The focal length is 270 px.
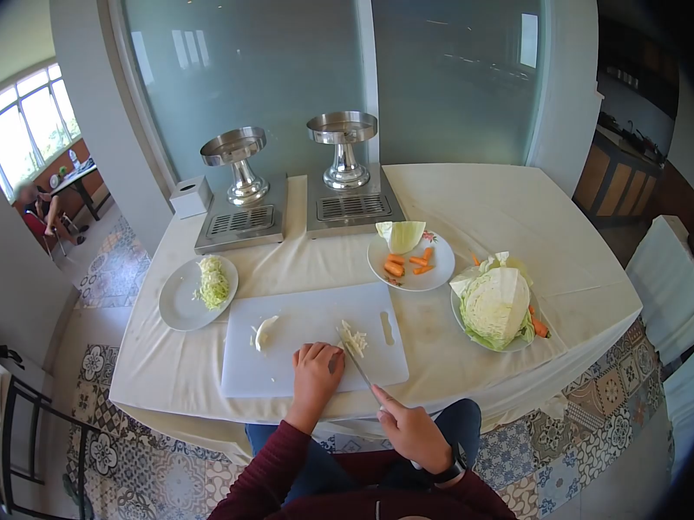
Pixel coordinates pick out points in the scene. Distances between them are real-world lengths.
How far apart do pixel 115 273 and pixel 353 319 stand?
2353 mm

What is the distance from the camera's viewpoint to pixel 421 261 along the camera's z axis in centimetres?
60.5

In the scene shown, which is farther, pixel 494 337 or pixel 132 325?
pixel 132 325

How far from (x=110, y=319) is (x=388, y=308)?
1.973 meters

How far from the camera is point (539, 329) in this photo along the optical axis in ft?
1.415

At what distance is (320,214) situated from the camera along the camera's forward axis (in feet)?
2.321

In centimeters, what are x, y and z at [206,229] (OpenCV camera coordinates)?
(-41.1, -9.2, 70.5)

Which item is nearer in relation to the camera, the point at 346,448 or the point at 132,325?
the point at 132,325

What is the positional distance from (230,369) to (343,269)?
33.4cm

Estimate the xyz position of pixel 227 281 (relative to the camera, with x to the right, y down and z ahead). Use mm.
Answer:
(-280, 49, 584)

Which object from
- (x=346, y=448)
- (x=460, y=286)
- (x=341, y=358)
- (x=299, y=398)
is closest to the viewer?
(x=299, y=398)

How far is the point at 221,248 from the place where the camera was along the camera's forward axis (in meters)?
0.672

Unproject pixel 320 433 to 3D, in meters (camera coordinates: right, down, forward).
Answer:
(-0.097, 0.745, 0.970)

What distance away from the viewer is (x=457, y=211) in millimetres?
745

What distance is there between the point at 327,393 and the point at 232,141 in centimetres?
76.5

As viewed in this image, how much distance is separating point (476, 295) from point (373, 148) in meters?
0.767

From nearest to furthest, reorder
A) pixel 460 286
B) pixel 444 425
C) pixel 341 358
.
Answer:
pixel 341 358 → pixel 460 286 → pixel 444 425

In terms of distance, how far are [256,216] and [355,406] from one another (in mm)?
561

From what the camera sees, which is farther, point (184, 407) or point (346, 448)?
point (346, 448)

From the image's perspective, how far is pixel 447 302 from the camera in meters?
0.555

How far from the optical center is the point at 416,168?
865 mm

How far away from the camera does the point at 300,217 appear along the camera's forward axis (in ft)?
2.462

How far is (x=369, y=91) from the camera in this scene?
0.825 m
